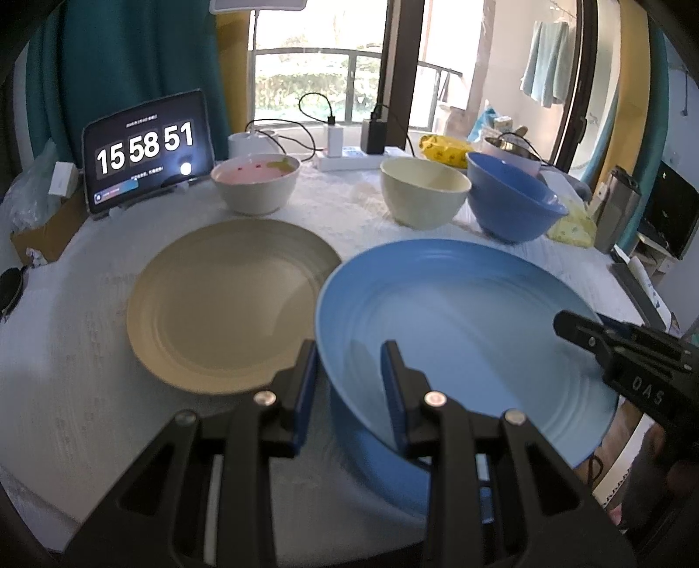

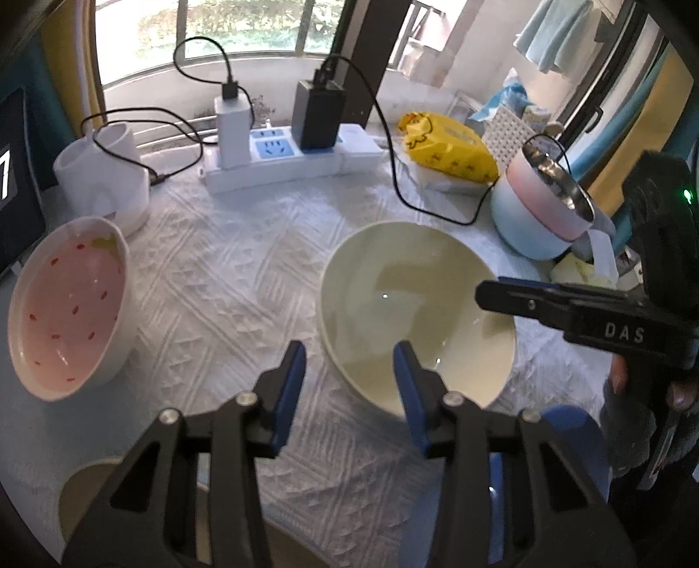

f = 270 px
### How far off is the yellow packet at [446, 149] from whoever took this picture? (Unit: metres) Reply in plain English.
The image puts the yellow packet at [446, 149] at a depth of 0.253 m.

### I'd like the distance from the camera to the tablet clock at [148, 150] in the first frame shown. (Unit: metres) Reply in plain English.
The tablet clock at [148, 150] in the first frame shown has a depth from the camera of 0.318 m.

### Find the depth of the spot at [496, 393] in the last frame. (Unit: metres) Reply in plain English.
The spot at [496, 393] in the last frame is at a depth of 0.116 m.

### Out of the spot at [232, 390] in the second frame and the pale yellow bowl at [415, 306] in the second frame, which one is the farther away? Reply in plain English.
From the camera's viewpoint, the farther of the spot at [232, 390] in the second frame and the pale yellow bowl at [415, 306] in the second frame is the pale yellow bowl at [415, 306] in the second frame.

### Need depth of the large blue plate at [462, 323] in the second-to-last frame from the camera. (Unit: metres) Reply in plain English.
From where the picture was taken, the large blue plate at [462, 323] in the second-to-last frame is about 0.175 m away.

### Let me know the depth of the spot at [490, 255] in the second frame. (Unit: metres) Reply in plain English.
The range from the camera to the spot at [490, 255] in the second frame is 0.267 m.

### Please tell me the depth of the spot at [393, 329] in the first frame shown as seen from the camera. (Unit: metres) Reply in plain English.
The distance between the lens and the spot at [393, 329] in the first frame shown is 0.163 m.

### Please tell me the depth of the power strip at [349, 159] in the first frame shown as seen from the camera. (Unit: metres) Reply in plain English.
Measured from the camera, the power strip at [349, 159] in the first frame shown is 0.455 m away.

